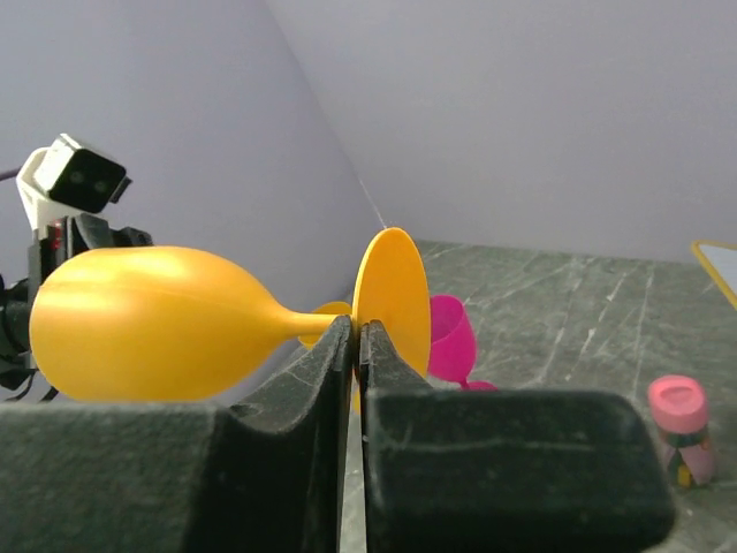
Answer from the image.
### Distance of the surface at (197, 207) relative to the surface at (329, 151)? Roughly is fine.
About 12 inches apart.

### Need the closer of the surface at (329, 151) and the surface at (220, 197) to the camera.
The nearer one is the surface at (220, 197).

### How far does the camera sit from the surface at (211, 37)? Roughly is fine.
Maybe 29 inches.

